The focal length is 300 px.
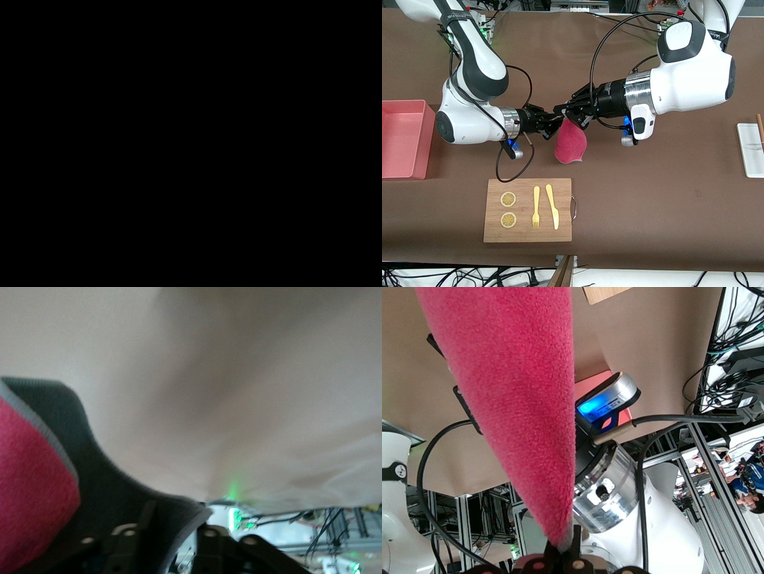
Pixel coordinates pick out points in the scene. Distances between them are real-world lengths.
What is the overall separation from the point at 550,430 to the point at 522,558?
57mm

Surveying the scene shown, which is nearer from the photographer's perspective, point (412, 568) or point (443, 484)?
point (412, 568)

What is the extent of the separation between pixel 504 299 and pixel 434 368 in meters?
0.632

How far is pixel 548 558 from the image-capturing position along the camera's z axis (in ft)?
0.405

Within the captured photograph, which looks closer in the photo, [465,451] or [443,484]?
[465,451]

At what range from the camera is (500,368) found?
0.465ft

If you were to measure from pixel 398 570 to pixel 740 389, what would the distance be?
1.336 meters

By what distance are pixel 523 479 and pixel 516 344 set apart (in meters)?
0.064

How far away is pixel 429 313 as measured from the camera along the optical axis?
15.7 cm

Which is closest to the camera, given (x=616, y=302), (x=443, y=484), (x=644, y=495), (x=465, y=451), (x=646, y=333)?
(x=644, y=495)

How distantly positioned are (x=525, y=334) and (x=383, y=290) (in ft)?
1.679

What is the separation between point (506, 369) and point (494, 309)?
3.1cm

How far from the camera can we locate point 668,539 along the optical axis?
0.322 m

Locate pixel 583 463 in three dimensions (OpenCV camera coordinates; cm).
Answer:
(1.0, 3.1, 28.4)

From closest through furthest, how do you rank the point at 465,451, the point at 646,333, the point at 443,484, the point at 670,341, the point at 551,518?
the point at 551,518, the point at 646,333, the point at 670,341, the point at 465,451, the point at 443,484

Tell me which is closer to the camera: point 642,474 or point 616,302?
point 642,474

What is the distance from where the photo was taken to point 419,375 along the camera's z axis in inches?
28.00

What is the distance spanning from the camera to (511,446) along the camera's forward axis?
0.456 ft

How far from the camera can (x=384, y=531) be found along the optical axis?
32.70 inches

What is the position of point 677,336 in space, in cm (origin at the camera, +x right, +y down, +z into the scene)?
(29.6, -26.5, 82.9)

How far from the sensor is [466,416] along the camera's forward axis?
922 mm

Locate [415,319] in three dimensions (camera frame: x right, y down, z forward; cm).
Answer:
(-30.2, -21.2, 57.7)

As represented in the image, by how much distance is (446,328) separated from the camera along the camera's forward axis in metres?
0.152
